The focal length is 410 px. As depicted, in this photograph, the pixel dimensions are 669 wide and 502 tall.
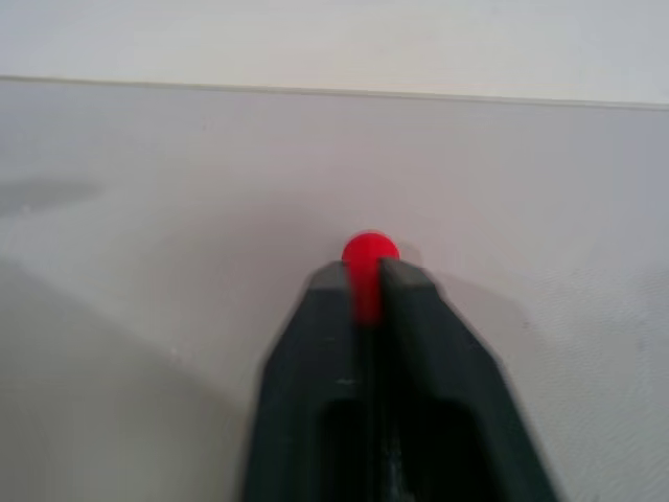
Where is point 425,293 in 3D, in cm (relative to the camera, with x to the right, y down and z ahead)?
(1.7, 0.7, 7.3)

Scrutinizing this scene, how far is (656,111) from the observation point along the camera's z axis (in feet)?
0.52

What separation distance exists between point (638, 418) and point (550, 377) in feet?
0.06

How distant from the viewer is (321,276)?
87 mm

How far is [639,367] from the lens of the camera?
9.7 centimetres

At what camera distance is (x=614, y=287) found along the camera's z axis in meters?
0.11

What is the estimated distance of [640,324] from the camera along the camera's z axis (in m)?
0.10

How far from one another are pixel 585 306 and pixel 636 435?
33mm

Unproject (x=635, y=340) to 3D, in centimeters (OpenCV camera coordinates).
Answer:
(7.6, 2.2, 10.1)

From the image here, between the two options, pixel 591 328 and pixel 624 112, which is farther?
pixel 624 112

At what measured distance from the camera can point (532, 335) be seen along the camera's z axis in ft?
0.35

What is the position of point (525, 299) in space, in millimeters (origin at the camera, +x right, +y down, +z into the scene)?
(54, 13, 113)

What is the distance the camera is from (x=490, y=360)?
6.5 centimetres

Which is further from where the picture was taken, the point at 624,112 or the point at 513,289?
the point at 624,112

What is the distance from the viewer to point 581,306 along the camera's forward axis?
109mm

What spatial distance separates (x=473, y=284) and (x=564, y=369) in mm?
31

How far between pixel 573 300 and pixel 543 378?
25mm

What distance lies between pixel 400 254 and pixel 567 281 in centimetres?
4.7

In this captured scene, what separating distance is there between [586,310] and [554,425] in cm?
3.4

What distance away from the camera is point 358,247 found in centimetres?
10.7
